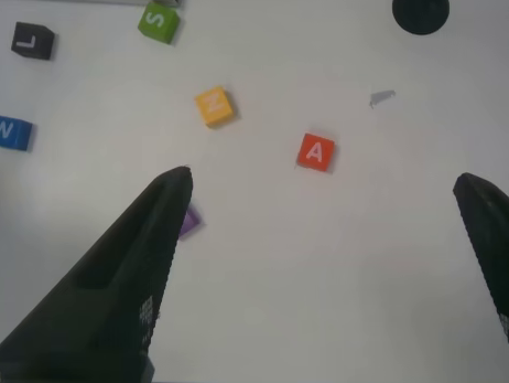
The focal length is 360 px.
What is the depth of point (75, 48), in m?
0.364
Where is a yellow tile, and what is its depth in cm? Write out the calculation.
Pixel: (213, 100)
Endpoints: (207, 91), (221, 122)
Size in pixels = √((221 − 207)² + (122 − 91)²) = 34 px
Real size ≈ 3.3 cm
Depth = focal length × real size ÷ size in pixels = 360 × 3.3 ÷ 34 = 34.9 cm
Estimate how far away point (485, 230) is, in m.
0.106
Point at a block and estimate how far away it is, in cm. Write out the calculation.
Pixel: (34, 38)
Endpoints: (29, 57), (36, 24)
Size in pixels = √((36 − 29)² + (57 − 24)²) = 34 px
Real size ≈ 3.3 cm
Depth = focal length × real size ÷ size in pixels = 360 × 3.3 ÷ 34 = 34.9 cm
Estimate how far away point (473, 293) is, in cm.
34.9
